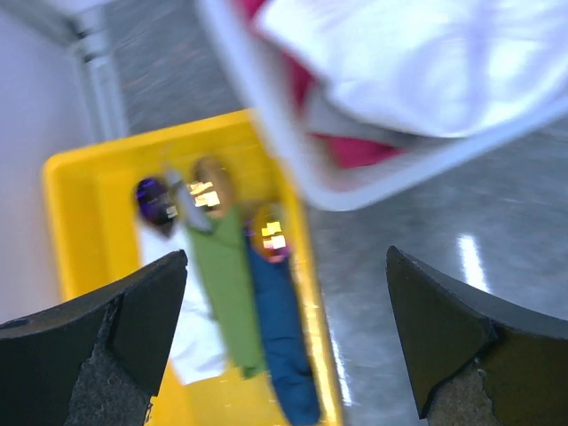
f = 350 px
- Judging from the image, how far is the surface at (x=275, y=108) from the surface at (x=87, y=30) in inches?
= 12.1
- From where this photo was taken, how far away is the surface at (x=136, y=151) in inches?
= 13.7
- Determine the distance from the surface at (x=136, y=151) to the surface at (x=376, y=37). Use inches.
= 9.8
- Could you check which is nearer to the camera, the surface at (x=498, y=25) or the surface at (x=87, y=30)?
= surface at (x=498, y=25)
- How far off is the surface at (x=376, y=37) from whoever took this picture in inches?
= 10.9
